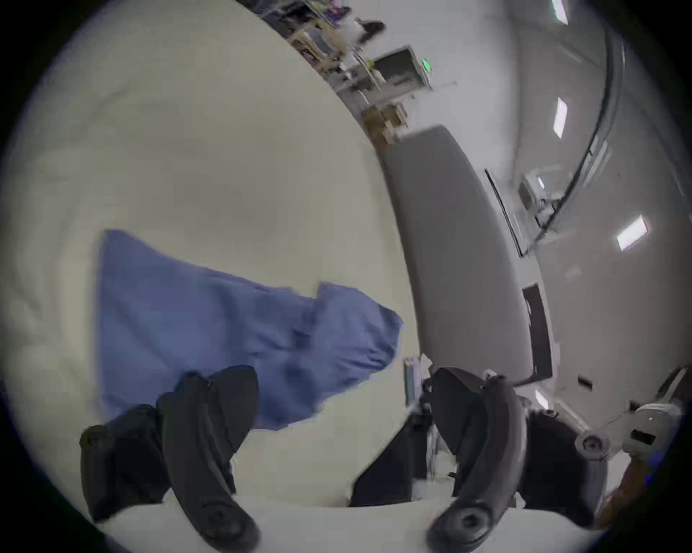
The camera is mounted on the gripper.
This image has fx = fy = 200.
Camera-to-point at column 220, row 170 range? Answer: Depth: 0.196m.
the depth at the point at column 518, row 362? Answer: Approximately 0.603m.
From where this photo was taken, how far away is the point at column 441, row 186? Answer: The point at column 441, row 186 sits about 0.928m away.
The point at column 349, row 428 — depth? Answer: 0.292m.
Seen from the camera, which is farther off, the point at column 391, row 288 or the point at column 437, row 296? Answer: I'd go with the point at column 437, row 296.
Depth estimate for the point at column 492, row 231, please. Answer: It's 0.759m away.
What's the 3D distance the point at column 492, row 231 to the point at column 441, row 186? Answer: My estimate is 0.358m.
